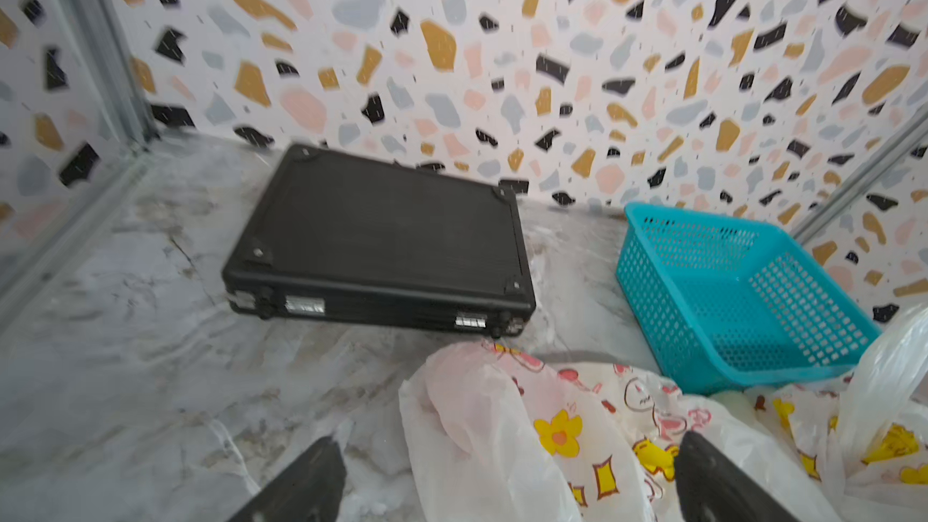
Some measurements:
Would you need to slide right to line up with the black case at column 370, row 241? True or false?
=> false
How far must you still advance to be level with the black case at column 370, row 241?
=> around 268 millimetres
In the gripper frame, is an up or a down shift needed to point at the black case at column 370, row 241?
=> down
